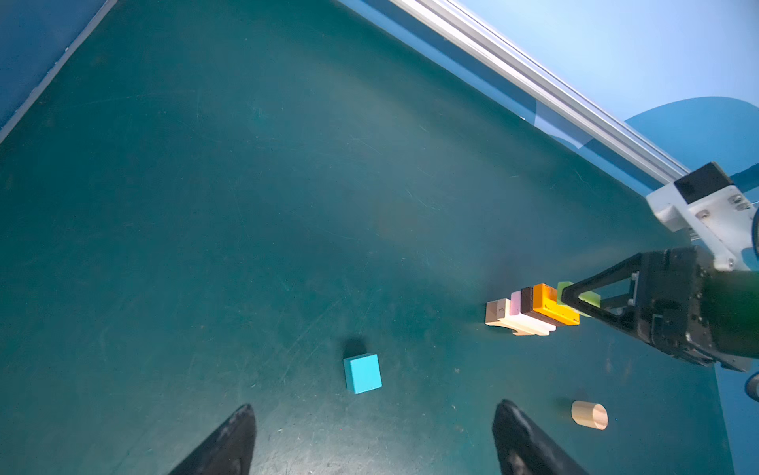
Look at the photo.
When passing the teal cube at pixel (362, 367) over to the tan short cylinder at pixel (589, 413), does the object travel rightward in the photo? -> Yes
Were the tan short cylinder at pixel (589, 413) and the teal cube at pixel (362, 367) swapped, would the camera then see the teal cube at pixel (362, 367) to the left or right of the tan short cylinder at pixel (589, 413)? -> Right
